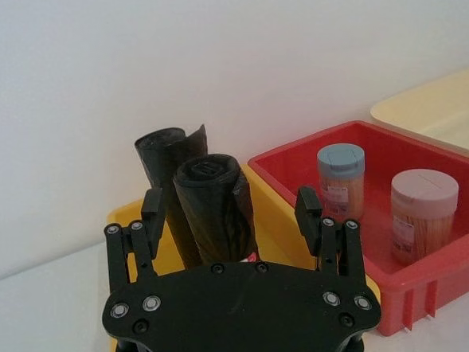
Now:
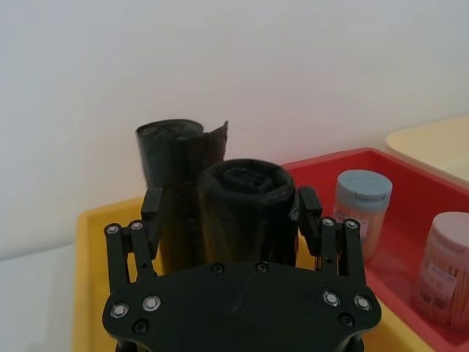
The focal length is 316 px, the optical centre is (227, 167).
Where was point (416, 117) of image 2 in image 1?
[406, 82]
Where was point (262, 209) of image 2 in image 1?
[214, 191]
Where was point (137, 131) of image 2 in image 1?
[135, 143]
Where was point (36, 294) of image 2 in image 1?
[86, 280]
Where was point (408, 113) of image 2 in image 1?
[396, 80]
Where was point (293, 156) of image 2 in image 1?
[288, 138]
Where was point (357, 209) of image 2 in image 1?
[335, 179]
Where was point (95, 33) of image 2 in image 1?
[97, 66]
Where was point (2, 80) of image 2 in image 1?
[34, 118]
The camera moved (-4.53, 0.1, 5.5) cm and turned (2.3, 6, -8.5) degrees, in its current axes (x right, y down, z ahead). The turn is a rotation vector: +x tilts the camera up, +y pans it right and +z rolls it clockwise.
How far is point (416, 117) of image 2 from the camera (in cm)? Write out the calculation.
Match in image 1: (406, 82)
Lens distortion: small
Without the rotation = (406, 82) rotated by (-2.3, -6, 8.5) degrees = (372, 123)
Disparity in x = 372 - 416 = -44 px
Pixels from centre = 372 - 227 = 145 px
Depth = (focal length * move right - pixels from centre * move ahead) / disparity = (316 * (-4.53) - 145 * 5.5) / (-44) = (-1431.48 - 797.5) / (-44) = -2228.98 / (-44) = 50.7 cm
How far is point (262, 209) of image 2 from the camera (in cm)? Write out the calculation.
Match in image 1: (214, 191)
Lens distortion: small
Without the rotation = (214, 191) rotated by (-2.3, -6, 8.5) degrees = (176, 199)
Disparity in x = 176 - 262 = -86 px
Pixels from centre = 176 - 227 = -51 px
Depth = (focal length * move right - pixels from centre * move ahead) / disparity = (316 * (-4.53) - (-51) * 5.5) / (-86) = (-1431.48 - (-280.5)) / (-86) = -1150.98 / (-86) = 13.4 cm
